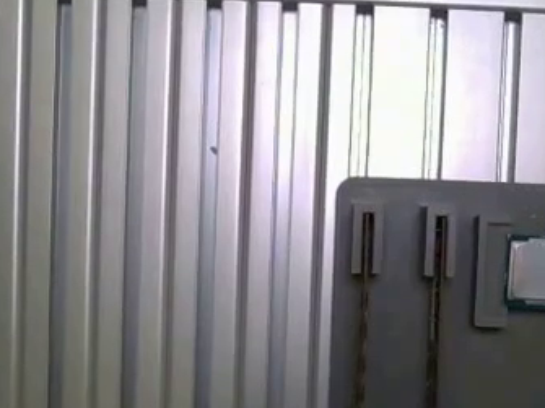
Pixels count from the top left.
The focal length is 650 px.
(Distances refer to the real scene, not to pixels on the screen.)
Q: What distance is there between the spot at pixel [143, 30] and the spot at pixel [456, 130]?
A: approx 0.175 m
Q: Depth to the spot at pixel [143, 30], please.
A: 0.364 m or so.
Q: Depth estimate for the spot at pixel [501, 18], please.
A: It's about 0.339 m away.
